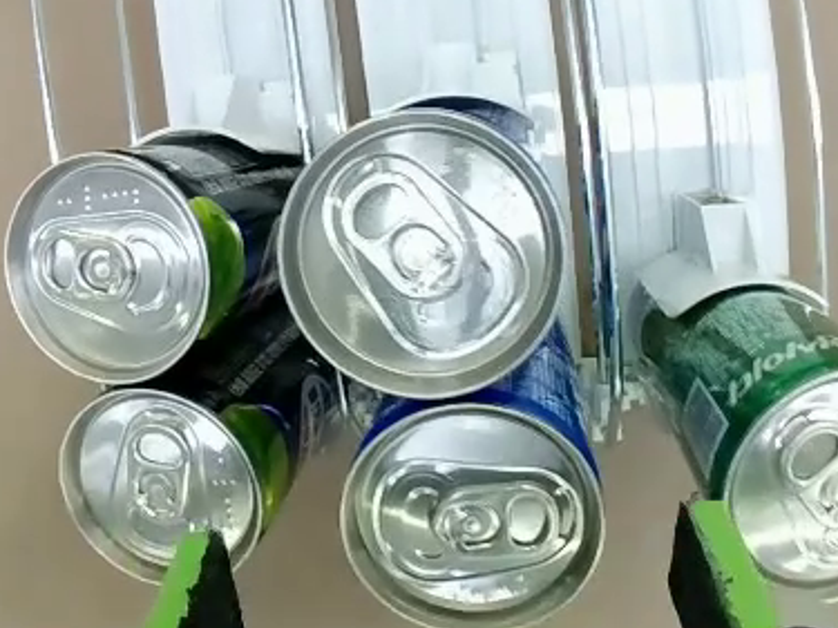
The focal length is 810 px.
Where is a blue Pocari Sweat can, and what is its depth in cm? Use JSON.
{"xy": [472, 506], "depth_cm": 15.2}
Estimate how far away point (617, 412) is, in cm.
28.4
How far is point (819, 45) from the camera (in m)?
0.246
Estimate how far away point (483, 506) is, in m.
0.152
